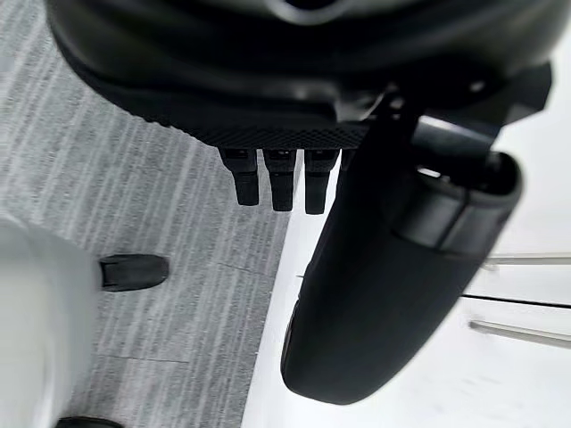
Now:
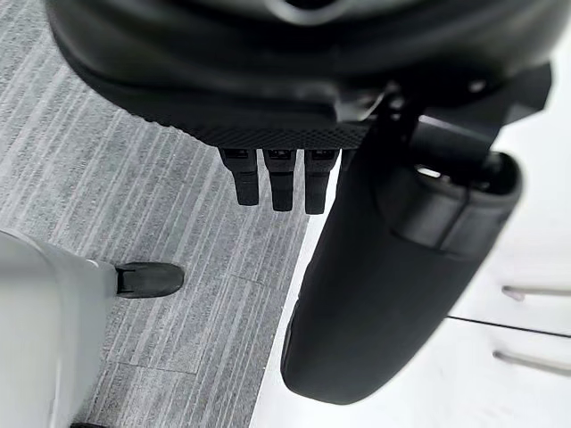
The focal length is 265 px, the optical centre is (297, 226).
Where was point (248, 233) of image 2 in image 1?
[232, 220]
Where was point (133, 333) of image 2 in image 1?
[121, 325]
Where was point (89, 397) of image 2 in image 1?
[83, 390]
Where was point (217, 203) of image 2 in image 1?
[197, 191]
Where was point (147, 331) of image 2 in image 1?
[135, 323]
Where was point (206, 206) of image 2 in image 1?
[186, 194]
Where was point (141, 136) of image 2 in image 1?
[111, 124]
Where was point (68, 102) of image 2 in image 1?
[29, 90]
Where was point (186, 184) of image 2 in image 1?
[162, 172]
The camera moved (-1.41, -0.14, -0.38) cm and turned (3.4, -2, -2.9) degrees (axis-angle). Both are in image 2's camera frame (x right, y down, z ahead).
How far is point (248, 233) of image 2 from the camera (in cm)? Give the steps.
In image 1: (232, 220)
Lens distortion: small
Without the rotation = (232, 220) rotated by (-3.4, 2, 2.9) degrees = (242, 233)
Disparity in x = 242 - 248 = -6 px, too small to triangulate
Depth ≈ 64.1 cm
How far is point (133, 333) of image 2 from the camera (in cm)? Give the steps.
In image 1: (121, 325)
Lens distortion: small
Without the rotation = (121, 325) rotated by (-3.4, 2, 2.9) degrees = (125, 332)
Disparity in x = 125 - 133 = -8 px, too small to triangulate
Depth ≈ 52.2 cm
